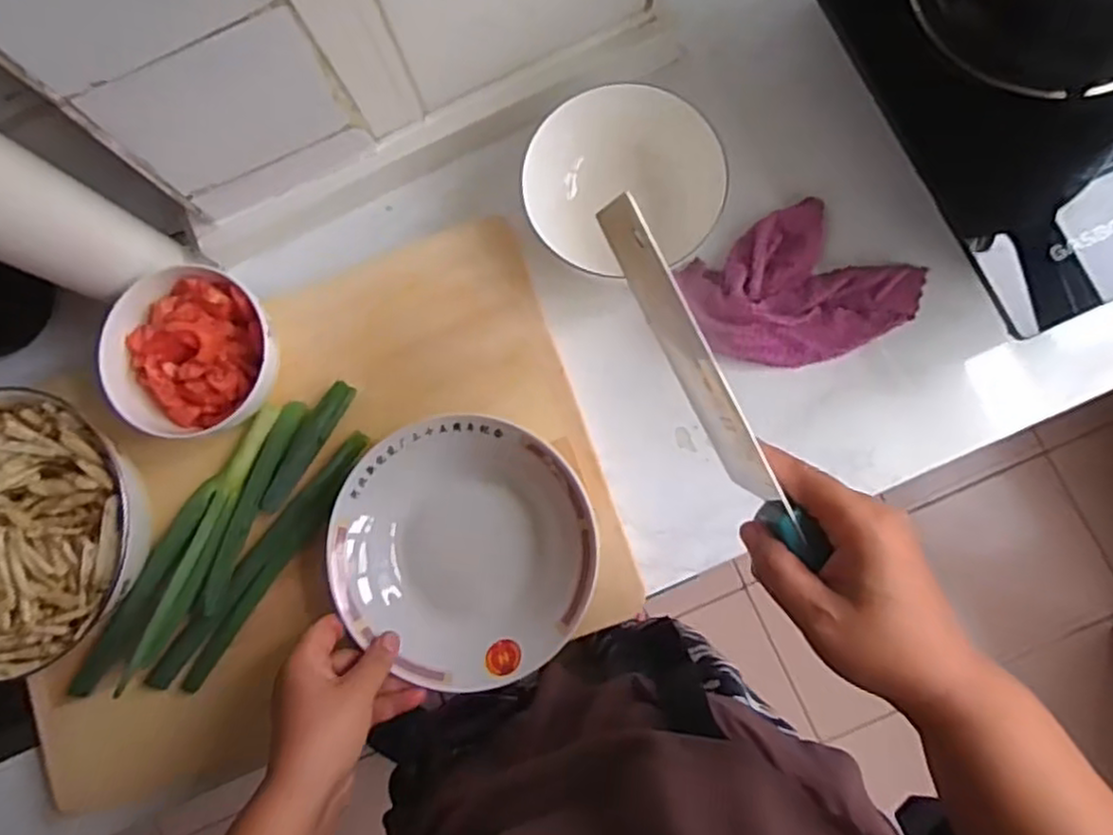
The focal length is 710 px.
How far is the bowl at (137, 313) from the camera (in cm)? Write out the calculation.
Edges: (97, 351), (277, 351)
True span: about 14.1 cm
Apparent span = 277 - 97 = 180 px
Depth = focal length * true span / apparent span = 710 * 14.1 / 180 = 55.6 cm
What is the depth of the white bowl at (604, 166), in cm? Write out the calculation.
Edges: (520, 180), (729, 180)
True span: about 16.9 cm
Apparent span = 729 - 520 = 209 px
Depth = focal length * true span / apparent span = 710 * 16.9 / 209 = 57.4 cm
